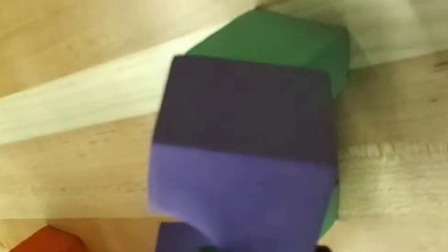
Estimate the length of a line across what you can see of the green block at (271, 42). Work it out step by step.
Actual span ≈ 4.1 cm
Opposite edges: (220, 28), (349, 65)
Span in the image = √((349 - 220)² + (65 - 28)²) = 134 px
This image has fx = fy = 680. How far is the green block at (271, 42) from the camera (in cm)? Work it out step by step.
Distance from the camera = focal length × actual span / span in the image = 680 × 4.1 / 134 = 20.8 cm
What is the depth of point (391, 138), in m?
0.211
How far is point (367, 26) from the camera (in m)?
0.197
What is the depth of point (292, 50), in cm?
19.4
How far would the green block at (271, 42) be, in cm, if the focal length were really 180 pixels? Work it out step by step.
Distance from the camera = focal length × actual span / span in the image = 180 × 4.1 / 134 = 5.5 cm
